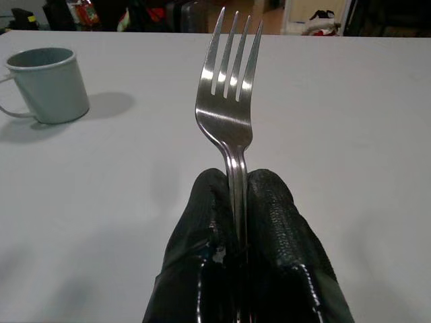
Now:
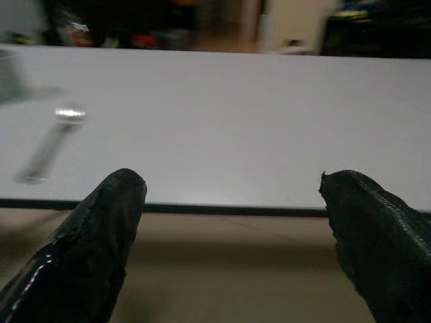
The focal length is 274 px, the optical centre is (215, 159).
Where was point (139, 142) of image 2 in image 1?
hidden
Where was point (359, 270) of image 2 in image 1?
on the gripper
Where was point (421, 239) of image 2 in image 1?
on the gripper
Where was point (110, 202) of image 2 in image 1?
on the gripper
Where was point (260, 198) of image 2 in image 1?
out of view
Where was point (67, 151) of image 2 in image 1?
hidden
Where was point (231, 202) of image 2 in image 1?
out of view
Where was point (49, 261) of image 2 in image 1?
on the gripper
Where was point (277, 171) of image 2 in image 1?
out of view
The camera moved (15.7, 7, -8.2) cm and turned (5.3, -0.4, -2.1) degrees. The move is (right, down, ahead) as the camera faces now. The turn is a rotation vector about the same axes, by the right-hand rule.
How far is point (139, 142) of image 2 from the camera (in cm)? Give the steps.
In image 1: hidden, so can't triangulate
Depth by eye ≈ 34.3 cm
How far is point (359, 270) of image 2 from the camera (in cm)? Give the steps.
In image 1: it moves with the camera, so can't triangulate
Depth by eye ≈ 7.8 cm
